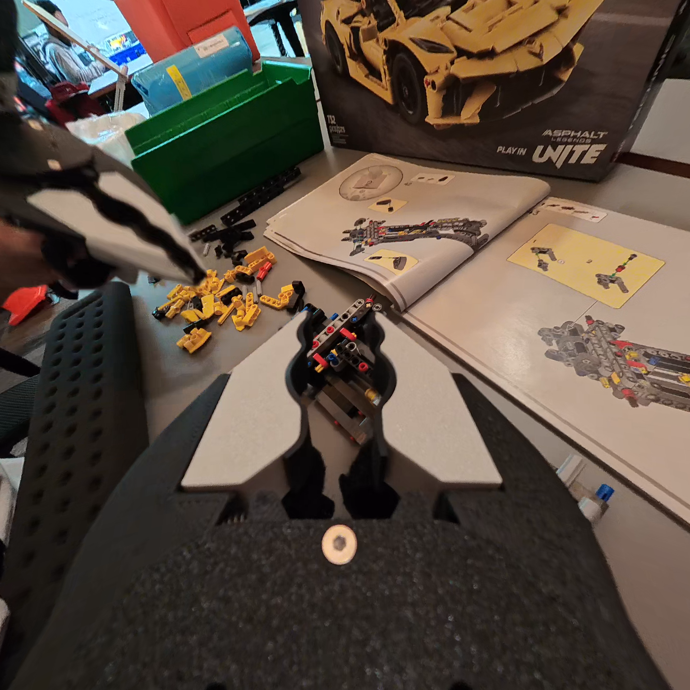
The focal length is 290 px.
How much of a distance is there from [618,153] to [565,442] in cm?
28.0

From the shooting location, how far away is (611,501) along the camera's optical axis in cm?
14.4

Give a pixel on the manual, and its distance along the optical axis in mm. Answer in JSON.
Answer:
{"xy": [467, 336], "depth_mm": 215}

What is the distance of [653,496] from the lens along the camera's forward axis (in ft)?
0.46

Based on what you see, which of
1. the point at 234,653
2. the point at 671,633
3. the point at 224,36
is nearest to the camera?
the point at 234,653

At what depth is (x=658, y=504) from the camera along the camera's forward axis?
0.14 m

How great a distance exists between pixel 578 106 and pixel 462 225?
0.14m

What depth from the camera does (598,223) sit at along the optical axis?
0.24 meters

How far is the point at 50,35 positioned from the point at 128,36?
1026 mm

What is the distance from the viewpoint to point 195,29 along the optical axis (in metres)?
0.95

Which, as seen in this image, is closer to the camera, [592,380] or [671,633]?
[671,633]

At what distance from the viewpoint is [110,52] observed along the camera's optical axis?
317.8cm

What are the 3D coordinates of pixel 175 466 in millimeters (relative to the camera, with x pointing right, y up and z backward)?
(-39, -28, -66)

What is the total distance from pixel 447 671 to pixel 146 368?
0.33 meters

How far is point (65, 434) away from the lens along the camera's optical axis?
0.784 feet

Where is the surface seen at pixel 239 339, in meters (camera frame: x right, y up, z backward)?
(-0.102, 0.006, -0.280)

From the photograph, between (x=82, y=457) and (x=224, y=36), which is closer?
(x=82, y=457)

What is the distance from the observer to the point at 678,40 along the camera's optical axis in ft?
0.70
